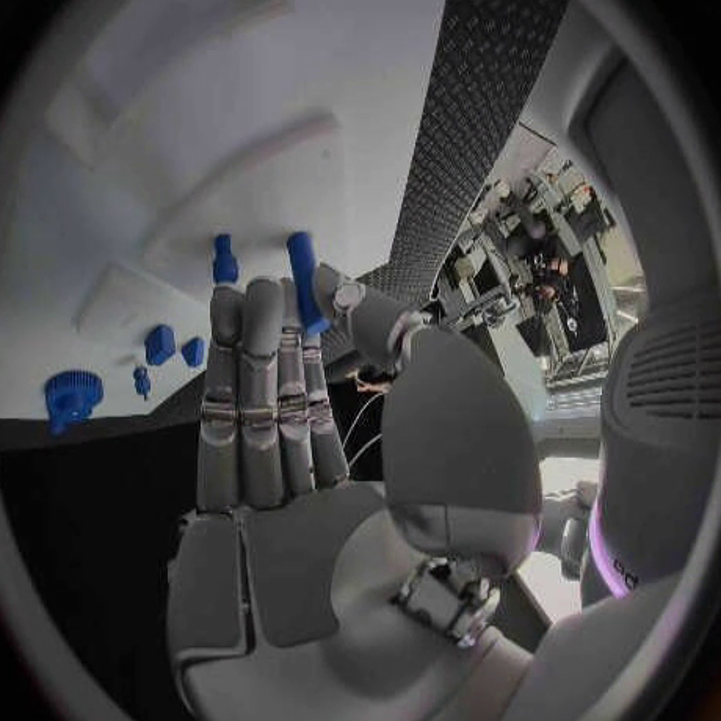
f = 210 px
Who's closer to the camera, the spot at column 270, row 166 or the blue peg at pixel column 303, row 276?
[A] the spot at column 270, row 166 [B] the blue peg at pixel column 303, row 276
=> [A] the spot at column 270, row 166
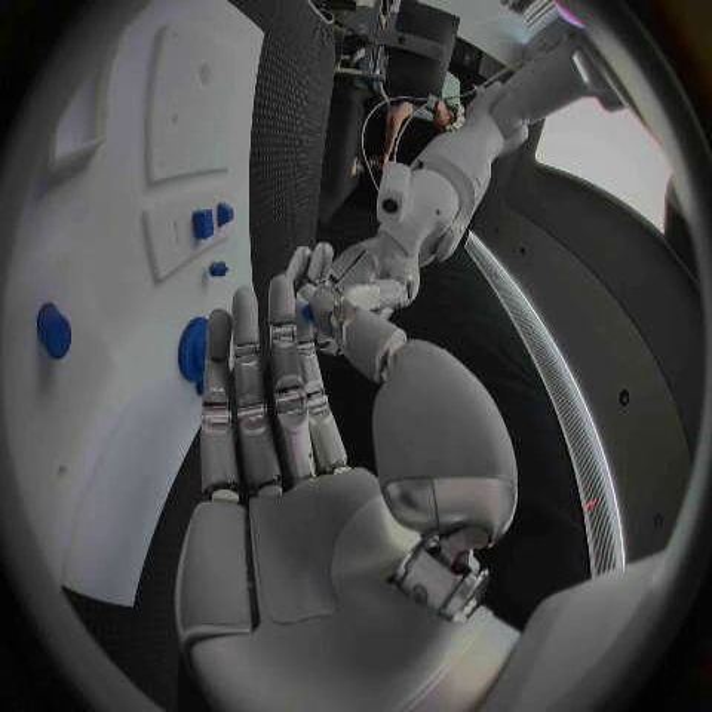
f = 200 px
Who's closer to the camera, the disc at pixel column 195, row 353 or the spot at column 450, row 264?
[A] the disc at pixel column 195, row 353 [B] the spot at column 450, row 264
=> [A] the disc at pixel column 195, row 353
